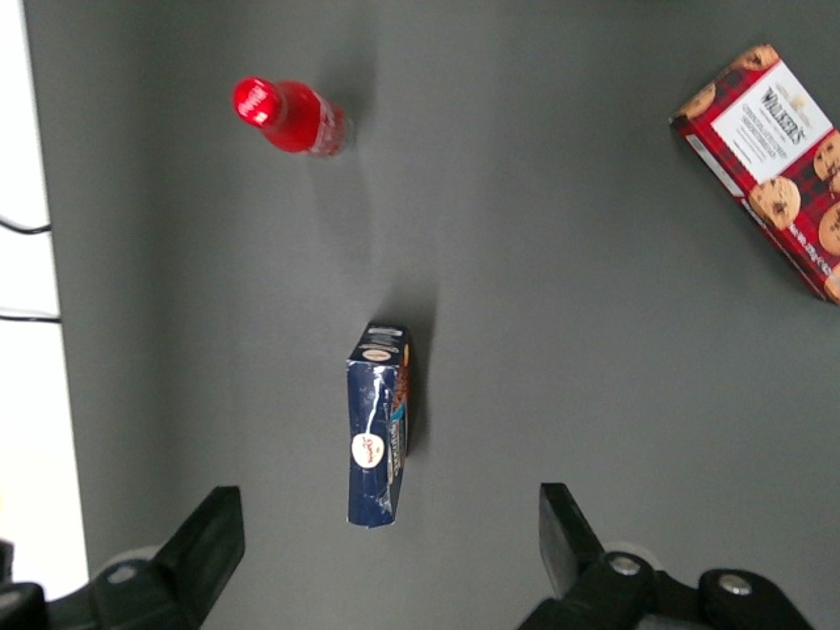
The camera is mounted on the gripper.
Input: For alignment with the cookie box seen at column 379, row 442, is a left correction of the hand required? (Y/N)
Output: Y.
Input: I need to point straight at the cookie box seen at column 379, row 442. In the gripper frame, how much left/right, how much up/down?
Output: Left 1.9cm; down 7.2cm.
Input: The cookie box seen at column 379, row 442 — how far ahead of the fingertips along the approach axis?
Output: Approx. 20.4cm.
